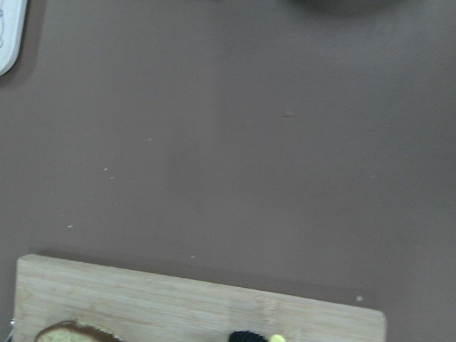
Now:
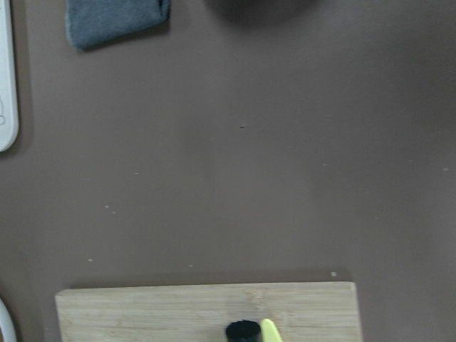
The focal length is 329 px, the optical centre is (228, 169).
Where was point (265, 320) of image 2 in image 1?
[275, 336]
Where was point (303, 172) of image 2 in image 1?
[350, 179]
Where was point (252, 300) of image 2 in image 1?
[262, 310]
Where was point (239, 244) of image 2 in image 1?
[256, 244]
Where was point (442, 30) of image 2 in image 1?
out of view
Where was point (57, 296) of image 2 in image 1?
[20, 260]
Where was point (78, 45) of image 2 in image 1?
out of view
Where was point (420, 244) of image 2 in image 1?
out of view
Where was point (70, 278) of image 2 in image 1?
[40, 242]
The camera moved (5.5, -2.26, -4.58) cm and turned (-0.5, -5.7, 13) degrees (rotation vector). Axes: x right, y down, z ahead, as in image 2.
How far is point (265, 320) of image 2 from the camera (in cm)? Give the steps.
In image 1: (275, 336)
Lens distortion: small
With the camera's turn undone = (275, 336) rotated by (0.5, 5.7, -13) degrees = (346, 318)
Disparity in x = 346 − 265 = 81 px
Pixels from centre = 346 − 228 = 118 px
Depth = (focal length × move right − pixels from centre × move ahead) / disparity = (329 × 5.5 − 118 × (-4.58)) / 81 = (1809.5 − (-540.44)) / 81 = 2349.94 / 81 = 29.0 cm
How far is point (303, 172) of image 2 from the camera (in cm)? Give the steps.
In image 1: (350, 179)
Lens distortion: small
With the camera's turn undone = (350, 179) rotated by (0.5, 5.7, -13) degrees = (387, 144)
Disparity in x = 387 − 303 = 84 px
Pixels from centre = 387 − 228 = 159 px
Depth = (focal length × move right − pixels from centre × move ahead) / disparity = (329 × 5.5 − 159 × (-4.58)) / 84 = (1809.5 − (-728.22)) / 84 = 2537.72 / 84 = 30.2 cm
